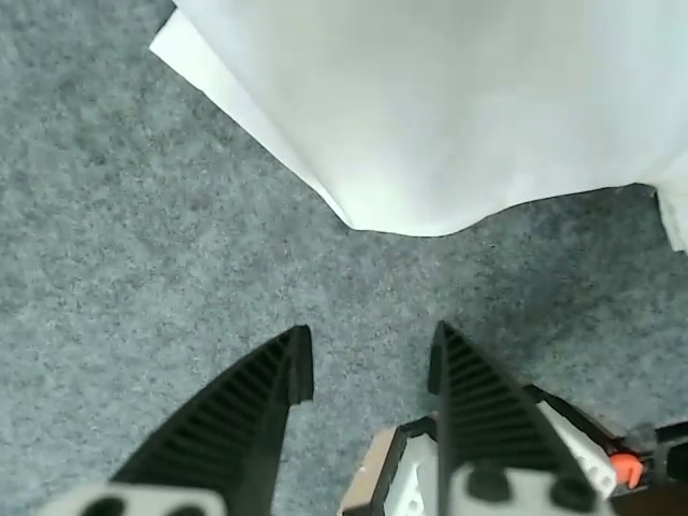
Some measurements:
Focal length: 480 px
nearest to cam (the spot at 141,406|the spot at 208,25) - The spot at 208,25
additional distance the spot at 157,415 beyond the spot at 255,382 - 0.107 meters
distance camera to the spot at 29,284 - 0.182 meters
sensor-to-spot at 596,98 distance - 0.162 meters
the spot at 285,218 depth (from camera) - 0.176 meters
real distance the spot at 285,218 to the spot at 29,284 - 0.099 meters
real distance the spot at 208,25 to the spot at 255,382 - 0.107 meters
